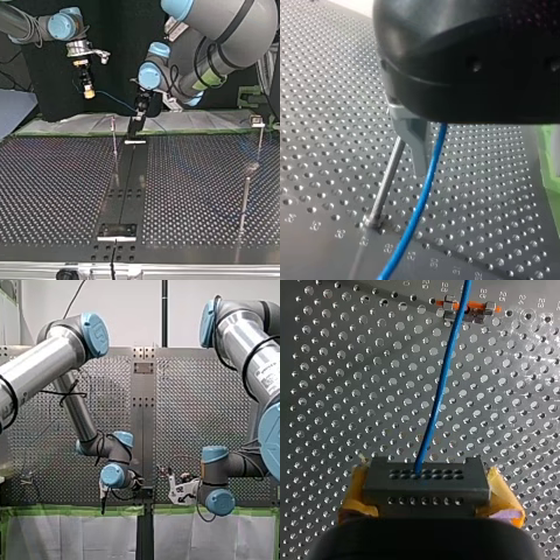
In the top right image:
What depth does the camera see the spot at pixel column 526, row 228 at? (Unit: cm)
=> 36.9 centimeters
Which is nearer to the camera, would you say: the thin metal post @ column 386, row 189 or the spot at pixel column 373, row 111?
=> The thin metal post @ column 386, row 189
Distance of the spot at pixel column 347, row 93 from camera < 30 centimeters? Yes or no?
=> No
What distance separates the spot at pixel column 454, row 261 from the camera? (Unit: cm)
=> 30.1 centimeters
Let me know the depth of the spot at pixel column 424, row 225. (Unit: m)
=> 0.328 meters
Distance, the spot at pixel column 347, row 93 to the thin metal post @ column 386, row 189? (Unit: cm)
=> 24.4 centimeters
